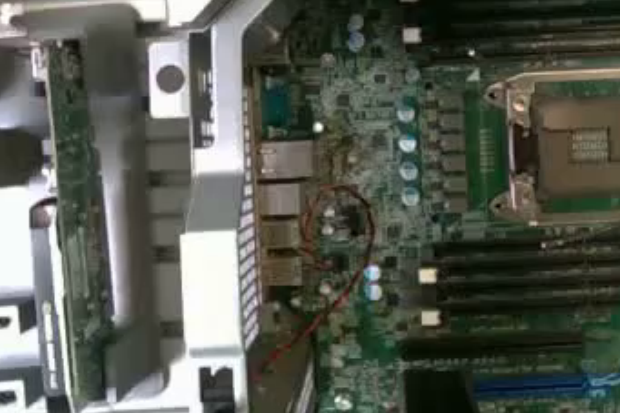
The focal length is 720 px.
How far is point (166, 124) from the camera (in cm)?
38.4
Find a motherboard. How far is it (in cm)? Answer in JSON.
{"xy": [397, 131], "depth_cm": 36.2}
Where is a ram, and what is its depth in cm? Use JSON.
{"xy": [79, 222], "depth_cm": 32.0}
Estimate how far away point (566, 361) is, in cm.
35.6
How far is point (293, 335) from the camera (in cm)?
35.2
